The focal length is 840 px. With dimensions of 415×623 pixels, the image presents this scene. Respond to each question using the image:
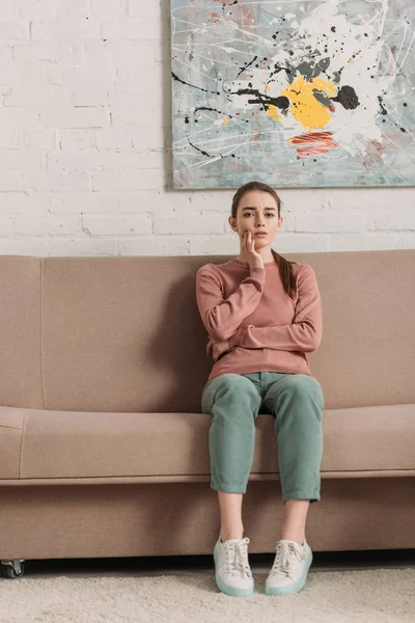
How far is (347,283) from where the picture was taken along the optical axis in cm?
267

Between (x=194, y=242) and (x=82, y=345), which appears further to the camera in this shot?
(x=194, y=242)

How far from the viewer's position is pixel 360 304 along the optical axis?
8.68 ft

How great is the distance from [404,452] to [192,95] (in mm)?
1577

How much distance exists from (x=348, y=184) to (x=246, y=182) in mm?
376

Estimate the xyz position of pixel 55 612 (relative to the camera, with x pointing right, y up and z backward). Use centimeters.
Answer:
(-34, -67, -188)

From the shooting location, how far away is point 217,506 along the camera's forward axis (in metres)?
2.20

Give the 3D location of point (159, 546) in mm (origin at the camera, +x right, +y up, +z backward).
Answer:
(-126, -615, -2188)

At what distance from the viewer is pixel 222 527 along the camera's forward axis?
6.77ft

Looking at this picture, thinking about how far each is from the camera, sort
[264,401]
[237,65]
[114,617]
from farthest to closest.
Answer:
[237,65] → [264,401] → [114,617]

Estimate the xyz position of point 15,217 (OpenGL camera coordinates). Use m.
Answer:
(-0.71, 0.35, -3.07)

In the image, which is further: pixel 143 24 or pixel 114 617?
pixel 143 24

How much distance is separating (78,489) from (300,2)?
1937mm

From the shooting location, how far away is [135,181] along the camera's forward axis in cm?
308

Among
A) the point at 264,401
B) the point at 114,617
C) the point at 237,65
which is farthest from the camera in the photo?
the point at 237,65

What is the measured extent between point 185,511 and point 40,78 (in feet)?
5.63

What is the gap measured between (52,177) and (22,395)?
0.93m

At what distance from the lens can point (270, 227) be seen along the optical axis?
100 inches

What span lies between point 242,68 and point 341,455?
5.19 feet

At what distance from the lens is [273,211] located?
256 centimetres

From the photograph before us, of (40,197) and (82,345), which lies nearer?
(82,345)

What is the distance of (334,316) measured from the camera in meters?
2.64

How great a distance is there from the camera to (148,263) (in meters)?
2.68
